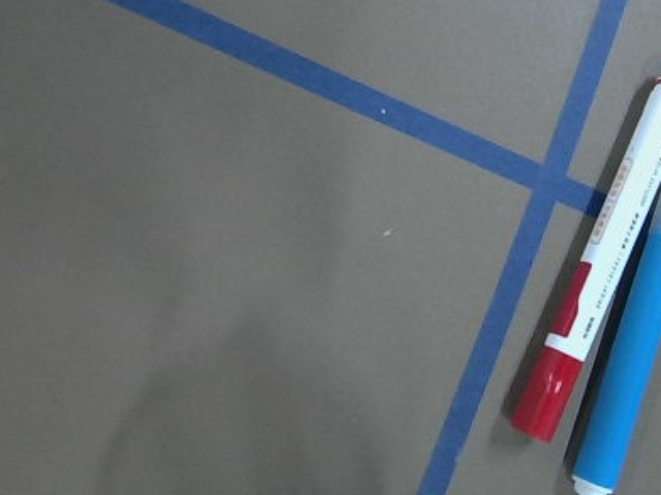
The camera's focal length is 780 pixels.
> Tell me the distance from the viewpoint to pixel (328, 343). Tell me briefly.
Somewhere near 27.0 cm.
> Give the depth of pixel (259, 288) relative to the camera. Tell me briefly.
Looks like 26.7 cm.
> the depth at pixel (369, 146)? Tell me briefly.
Approximately 27.2 cm.
